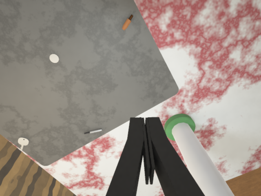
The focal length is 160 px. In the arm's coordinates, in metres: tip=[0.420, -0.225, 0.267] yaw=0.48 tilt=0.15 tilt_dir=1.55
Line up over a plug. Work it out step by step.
Plug: at (127, 22)
Spot straight below the gripper: (123, 46)
Gap right in the image ≈ 0.010 m
Gap up in the image ≈ 0.051 m
Image right, in the arm's axes = (cos(yaw), sin(yaw)) = (cos(0.48), sin(0.48)) = (0.887, 0.462)
Image up, in the arm's axes = (-sin(yaw), cos(yaw)) = (-0.462, 0.887)
Move = gap right * image right + gap up * image up = 0.010 * (0.887, 0.462) + 0.051 * (-0.462, 0.887) = (-0.015, 0.050) m
Goal = tip + move = (0.420, -0.225) + (-0.015, 0.050) = (0.405, -0.175) m
Distance to move = sqrt((-0.015)^2 + 0.050^2) = 0.052 m
Lined up to begin with (within 0.02 m)? 0.052 >= 0.02, so no
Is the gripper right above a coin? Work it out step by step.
Coin: at (54, 58)
Spot straight below the gripper: (123, 46)
Gap right in the image ≈ -0.159 m
Gap up in the image ≈ -0.021 m
Image right, in the arm's axes = (cos(yaw), sin(yaw)) = (cos(0.48), sin(0.48)) = (0.887, 0.462)
Image up, in the arm's axes = (-sin(yaw), cos(yaw)) = (-0.462, 0.887)
Move = gap right * image right + gap up * image up = -0.159 * (0.887, 0.462) + (-0.021) * (-0.462, 0.887) = (-0.131, -0.092) m
Goal = tip + move = (0.420, -0.225) + (-0.131, -0.092) = (0.289, -0.317) m
Distance to move = sqrt((-0.131)^2 + (-0.092)^2) = 0.160 m
Lined up (within 0.02 m)? 0.160 >= 0.02, so no
